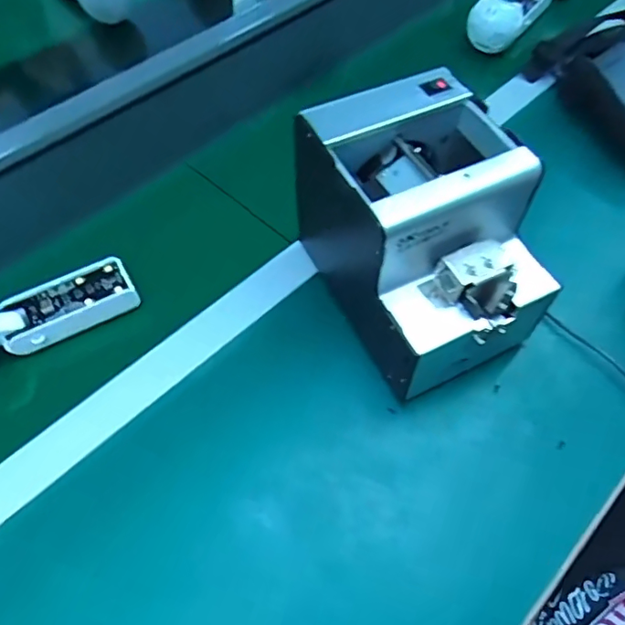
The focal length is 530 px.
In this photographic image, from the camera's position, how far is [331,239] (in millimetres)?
472

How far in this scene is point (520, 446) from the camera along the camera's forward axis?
0.395 metres

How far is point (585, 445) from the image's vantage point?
39.0cm

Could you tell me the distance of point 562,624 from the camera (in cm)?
37.6

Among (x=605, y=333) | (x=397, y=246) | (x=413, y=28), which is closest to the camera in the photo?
(x=397, y=246)

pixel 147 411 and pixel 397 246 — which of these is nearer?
pixel 397 246

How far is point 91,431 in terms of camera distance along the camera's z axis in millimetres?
405

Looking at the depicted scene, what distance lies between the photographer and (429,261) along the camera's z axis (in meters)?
0.364

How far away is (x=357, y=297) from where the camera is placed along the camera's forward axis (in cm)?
47.2

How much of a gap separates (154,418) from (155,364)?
0.049 metres

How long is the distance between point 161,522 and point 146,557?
0.026 m

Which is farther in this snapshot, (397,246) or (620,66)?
(620,66)

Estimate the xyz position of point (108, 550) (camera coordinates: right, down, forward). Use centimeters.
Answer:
(-14.6, 17.1, 37.9)

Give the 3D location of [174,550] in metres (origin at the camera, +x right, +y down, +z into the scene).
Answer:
(-0.101, 0.176, 0.389)

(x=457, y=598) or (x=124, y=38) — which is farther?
(x=124, y=38)

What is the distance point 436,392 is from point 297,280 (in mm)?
156

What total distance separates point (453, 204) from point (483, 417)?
0.171 metres

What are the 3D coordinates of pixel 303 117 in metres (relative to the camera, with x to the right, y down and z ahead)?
(-0.005, -0.133, 0.373)

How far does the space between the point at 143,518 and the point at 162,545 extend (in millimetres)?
24

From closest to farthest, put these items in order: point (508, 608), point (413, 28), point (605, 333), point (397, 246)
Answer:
1. point (397, 246)
2. point (508, 608)
3. point (605, 333)
4. point (413, 28)

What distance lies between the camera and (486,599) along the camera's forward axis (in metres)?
0.378

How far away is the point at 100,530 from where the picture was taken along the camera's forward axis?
15.05 inches

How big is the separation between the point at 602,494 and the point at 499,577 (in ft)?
0.328
